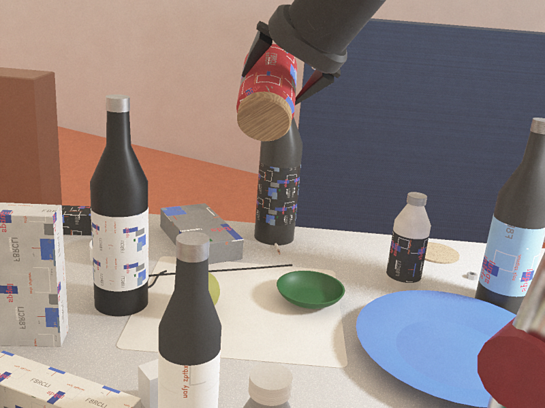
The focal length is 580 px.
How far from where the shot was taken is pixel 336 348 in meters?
0.782

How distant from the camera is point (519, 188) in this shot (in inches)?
32.80

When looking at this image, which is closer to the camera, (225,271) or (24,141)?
(225,271)

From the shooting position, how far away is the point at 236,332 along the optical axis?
801mm

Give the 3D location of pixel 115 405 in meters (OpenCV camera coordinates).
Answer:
(-0.160, 0.205, 0.593)

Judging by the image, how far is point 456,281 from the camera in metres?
0.997

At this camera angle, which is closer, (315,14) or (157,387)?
(315,14)

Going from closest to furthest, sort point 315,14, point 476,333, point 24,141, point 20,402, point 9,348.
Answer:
point 315,14
point 20,402
point 9,348
point 476,333
point 24,141

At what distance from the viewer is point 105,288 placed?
80.1cm

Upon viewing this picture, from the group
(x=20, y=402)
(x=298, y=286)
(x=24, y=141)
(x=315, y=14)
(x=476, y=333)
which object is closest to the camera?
(x=315, y=14)

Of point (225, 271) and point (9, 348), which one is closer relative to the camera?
point (9, 348)

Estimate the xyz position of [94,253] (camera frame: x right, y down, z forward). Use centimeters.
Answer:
(-24.3, 6.8, 79.7)

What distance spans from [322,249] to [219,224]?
19.7cm

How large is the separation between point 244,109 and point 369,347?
35.5cm

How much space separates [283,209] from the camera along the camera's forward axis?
105.5 centimetres

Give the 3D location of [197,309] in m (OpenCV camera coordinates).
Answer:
(-0.068, 0.097, 0.533)

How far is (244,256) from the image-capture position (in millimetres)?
1025

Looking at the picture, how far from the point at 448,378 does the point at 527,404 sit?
261 millimetres

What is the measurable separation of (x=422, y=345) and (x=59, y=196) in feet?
6.096

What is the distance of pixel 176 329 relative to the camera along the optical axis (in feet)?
1.750

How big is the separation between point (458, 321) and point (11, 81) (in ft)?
5.694

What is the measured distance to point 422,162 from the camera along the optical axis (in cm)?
209.5

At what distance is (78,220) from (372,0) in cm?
70.4
